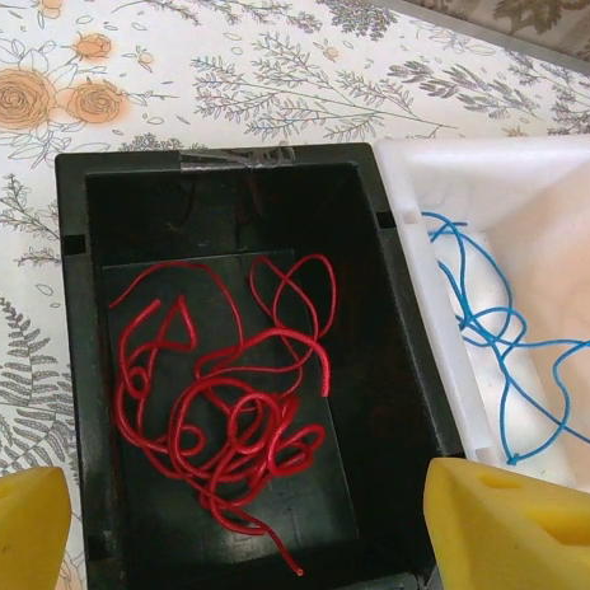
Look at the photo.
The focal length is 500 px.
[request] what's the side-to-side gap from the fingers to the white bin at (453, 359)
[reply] 73 millimetres to the right.
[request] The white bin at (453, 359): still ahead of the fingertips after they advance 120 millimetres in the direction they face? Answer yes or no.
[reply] No.
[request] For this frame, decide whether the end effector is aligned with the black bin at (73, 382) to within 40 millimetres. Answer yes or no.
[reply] No.
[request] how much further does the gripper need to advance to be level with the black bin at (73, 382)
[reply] 51 millimetres.
